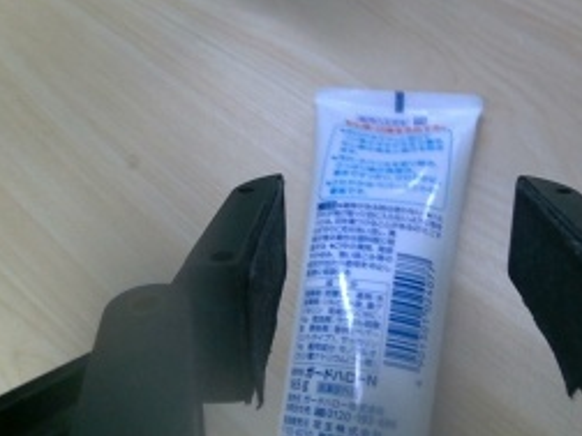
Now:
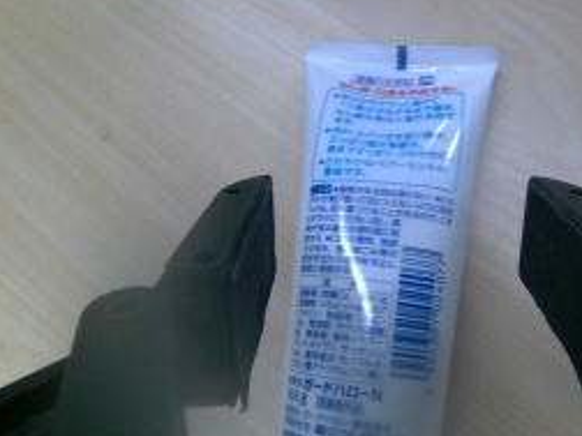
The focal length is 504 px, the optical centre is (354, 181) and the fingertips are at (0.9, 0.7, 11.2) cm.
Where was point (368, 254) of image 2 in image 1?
[367, 259]
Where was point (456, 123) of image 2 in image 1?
[445, 154]
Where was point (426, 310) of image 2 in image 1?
[417, 309]
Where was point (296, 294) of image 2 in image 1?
[302, 294]
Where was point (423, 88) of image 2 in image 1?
[417, 127]
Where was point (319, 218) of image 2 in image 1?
[325, 229]
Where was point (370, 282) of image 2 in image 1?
[368, 283]
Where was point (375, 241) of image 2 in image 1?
[373, 248]
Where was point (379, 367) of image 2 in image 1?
[375, 356]
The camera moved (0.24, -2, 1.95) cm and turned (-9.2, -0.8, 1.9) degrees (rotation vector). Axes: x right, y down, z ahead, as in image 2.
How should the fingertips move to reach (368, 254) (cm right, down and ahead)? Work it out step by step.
In image 1: (367, 259)
Lens distortion: small
With the camera's turn undone = (367, 259) rotated by (9.2, 0.8, -1.9) degrees = (375, 177)
Parallax in y = 177 - 254 = -77 px
Pixels from centre = 177 - 181 = -4 px
Depth = (focal length × move down - pixels from centre × move ahead) / parallax = (504 × (-2) - (-4) × 1.95) / (-77) = (-1008 - (-7.8)) / (-77) = -1000.2 / (-77) = 13.0 cm
Right of the camera = (x - centre x) × depth / focal length = (368 - 354) × 13.0 / 504 = 0.4 cm
Down from the camera = (y - centre y) × depth / focal length = (254 - 181) × 13.0 / 504 = 1.9 cm
From the fingertips = (right, down, depth) - fingertips = (0.4, 1.9, 13.0) - (0.9, 0.7, 11.2) = (-0.5, 1.2, 1.8) cm
Is that point where the fingertips would close? maybe
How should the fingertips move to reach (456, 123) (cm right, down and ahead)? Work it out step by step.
In image 1: (445, 154)
Lens distortion: small
With the camera's turn undone = (445, 154) rotated by (9.2, 0.8, -1.9) degrees = (452, 68)
Parallax in y = 68 - 123 = -55 px
Pixels from centre = 68 - 181 = -113 px
Depth = (focal length × move down - pixels from centre × move ahead) / parallax = (504 × (-2) - (-113) × 1.95) / (-55) = (-1008 - (-220.35)) / (-55) = -787.65 / (-55) = 14.3 cm
Right of the camera = (x - centre x) × depth / focal length = (456 - 354) × 14.3 / 504 = 2.9 cm
Down from the camera = (y - centre y) × depth / focal length = (123 - 181) × 14.3 / 504 = -1.6 cm
From the fingertips = (right, down, depth) - fingertips = (2.9, -1.6, 14.3) - (0.9, 0.7, 11.2) = (2.0, -2.3, 3.1) cm
Is that point where the fingertips would close? no
